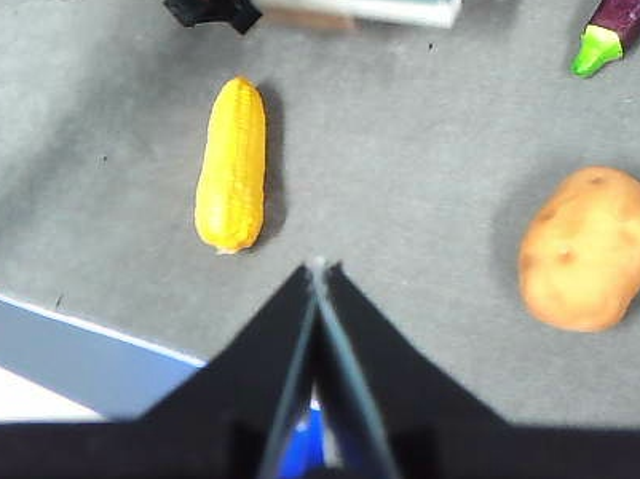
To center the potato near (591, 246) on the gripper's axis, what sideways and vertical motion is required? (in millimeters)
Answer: right: 135, down: 109
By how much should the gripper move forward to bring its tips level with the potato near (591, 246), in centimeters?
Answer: 20.4
